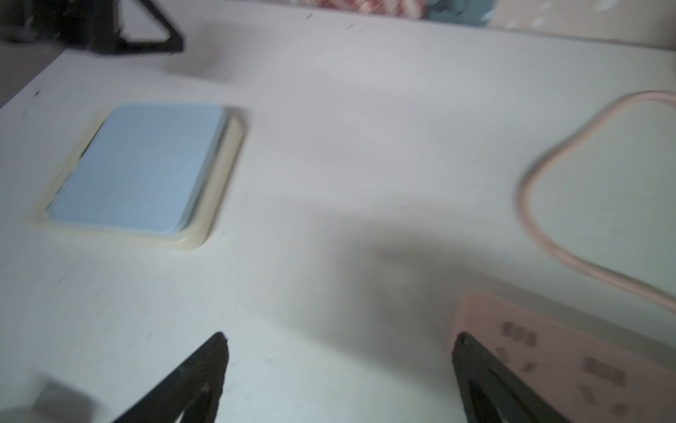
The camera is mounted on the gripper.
**Give the lateral move that would center the gripper on the pink power strip @ <570, 352>. Use a full sentence.**
The TCP must translate sideways to align with the pink power strip @ <570, 352>, by 13.1cm right.

**How far must I push the gripper forward so the fingertips line up with the pink power strip @ <570, 352>? Use a full sentence.**
Moving straight along its axis, the tool tip reaches the level of the pink power strip @ <570, 352> after 2.5cm.

**From the tips of the fingers, how far is it to the scale @ <143, 167>? Use a full sentence.**
The scale @ <143, 167> lies roughly 23.2cm from the fingertips.

**Quick one: in the hand's frame, is the pink power strip @ <570, 352> up or down from the tool line, and how far? Use a full sentence.**
Aligning the fingers with the pink power strip @ <570, 352>, as seen in the wrist camera, takes a vertical move of 4.1cm down.

